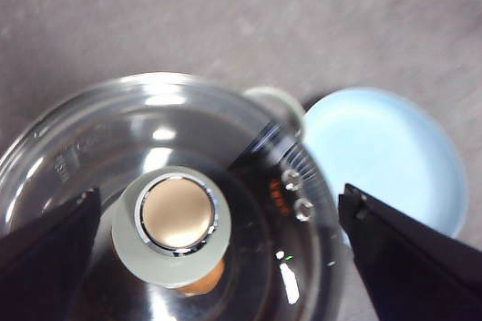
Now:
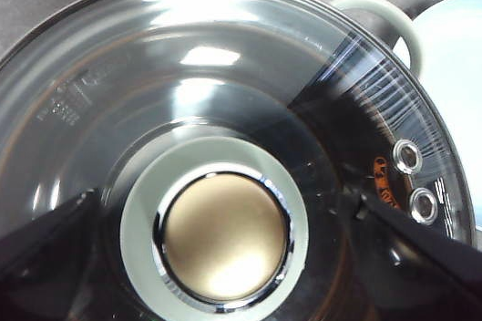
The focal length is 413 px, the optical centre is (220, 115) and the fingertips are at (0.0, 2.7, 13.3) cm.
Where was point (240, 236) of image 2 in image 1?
[186, 211]
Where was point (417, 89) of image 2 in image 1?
[298, 145]
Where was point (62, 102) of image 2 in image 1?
[62, 163]
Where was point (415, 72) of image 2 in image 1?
[302, 137]
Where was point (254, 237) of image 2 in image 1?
[194, 212]
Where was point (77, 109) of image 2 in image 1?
[70, 170]
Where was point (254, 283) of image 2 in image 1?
[195, 239]
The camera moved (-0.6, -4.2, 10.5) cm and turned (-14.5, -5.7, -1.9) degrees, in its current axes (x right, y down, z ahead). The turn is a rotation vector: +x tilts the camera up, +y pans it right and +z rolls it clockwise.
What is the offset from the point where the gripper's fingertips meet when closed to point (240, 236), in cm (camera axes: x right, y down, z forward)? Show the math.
Match in image 1: (186, 211)
Lens distortion: small
Without the rotation = (186, 211) rotated by (14.5, 5.7, 1.9) degrees = (226, 104)
Disparity in y = 104 − 236 = -132 px
Pixels from centre = 104 − 115 = -11 px
Depth = (focal length × move down − pixels from centre × move ahead) / disparity = (413 × (-4.2) − (-11) × 10.5) / (-132) = (-1734.6 − (-115.5)) / (-132) = -1619.1 / (-132) = 12.3 cm
Right of the camera = (x − centre x) × depth / focal length = (240 − 220) × 12.3 / 413 = 0.6 cm
Down from the camera = (y − centre y) × depth / focal length = (236 − 115) × 12.3 / 413 = 3.6 cm
From the fingertips = (right, down, depth) − fingertips = (0.6, 3.6, 12.3) − (0.0, 2.7, 13.3) = (0.6, 0.9, -1.0) cm
Is that point where the fingertips would close? yes
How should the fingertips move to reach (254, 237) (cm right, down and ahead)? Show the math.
Match in image 1: (194, 212)
Lens distortion: small
Without the rotation = (194, 212) rotated by (14.5, 5.7, 1.9) degrees = (234, 105)
Disparity in y = 105 − 237 = -132 px
Pixels from centre = 105 − 115 = -10 px
Depth = (focal length × move down − pixels from centre × move ahead) / disparity = (413 × (-4.2) − (-10) × 10.5) / (-132) = (-1734.6 − (-105)) / (-132) = -1629.6 / (-132) = 12.3 cm
Right of the camera = (x − centre x) × depth / focal length = (254 − 220) × 12.3 / 413 = 1.0 cm
Down from the camera = (y − centre y) × depth / focal length = (237 − 115) × 12.3 / 413 = 3.6 cm
From the fingertips = (right, down, depth) − fingertips = (1.0, 3.6, 12.3) − (0.0, 2.7, 13.3) = (1.0, 0.9, -1.0) cm
Is that point where the fingertips would close? yes
